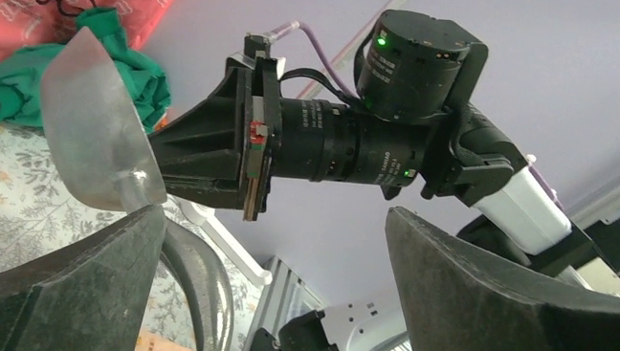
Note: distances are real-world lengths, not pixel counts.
Pixel x=189, y=204 and pixel x=27, y=135 sit about 10.8 in from each other.
Pixel x=418, y=320 and pixel x=132, y=291 sit about 3.2 in from each other.
The camera is separated from pixel x=304, y=251 by 34.4 in.
Comparing pixel x=132, y=291 with pixel x=529, y=129, the nearer to the camera is pixel x=132, y=291.
Pixel x=418, y=320 is at a depth of 4.7 in.
The distance between the lens and pixel x=27, y=135 is 22.2 in.
Pixel x=529, y=129 lies at a distance from pixel x=304, y=251 of about 18.9 in.
